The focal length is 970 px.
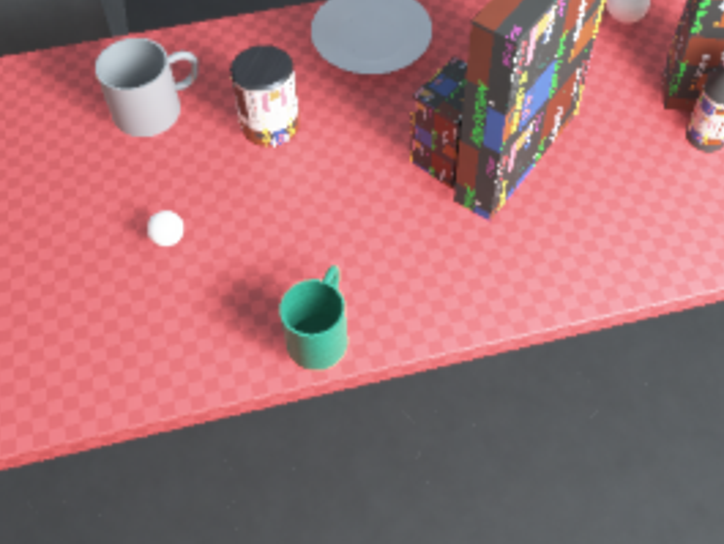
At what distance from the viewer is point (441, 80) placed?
3.549 feet

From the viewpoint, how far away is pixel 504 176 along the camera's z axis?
107.8 centimetres

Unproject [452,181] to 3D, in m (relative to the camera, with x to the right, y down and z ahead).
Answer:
(0.107, -0.108, 1.144)

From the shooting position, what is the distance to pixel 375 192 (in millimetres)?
1157

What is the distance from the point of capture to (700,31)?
3.591 feet

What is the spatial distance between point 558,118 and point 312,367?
42.0cm

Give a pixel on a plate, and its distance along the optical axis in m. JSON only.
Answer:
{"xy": [372, 31], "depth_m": 1.289}

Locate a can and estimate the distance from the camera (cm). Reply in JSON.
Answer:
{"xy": [266, 94], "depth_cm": 110.8}

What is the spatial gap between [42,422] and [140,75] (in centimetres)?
45.8

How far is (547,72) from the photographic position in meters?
1.007

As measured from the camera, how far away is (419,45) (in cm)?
126.2

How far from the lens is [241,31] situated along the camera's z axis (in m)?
1.299

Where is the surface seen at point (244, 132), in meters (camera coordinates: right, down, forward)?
(-0.144, -0.173, 1.190)

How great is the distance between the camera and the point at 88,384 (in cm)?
103.8

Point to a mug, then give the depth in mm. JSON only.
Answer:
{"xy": [315, 315], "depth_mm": 1068}
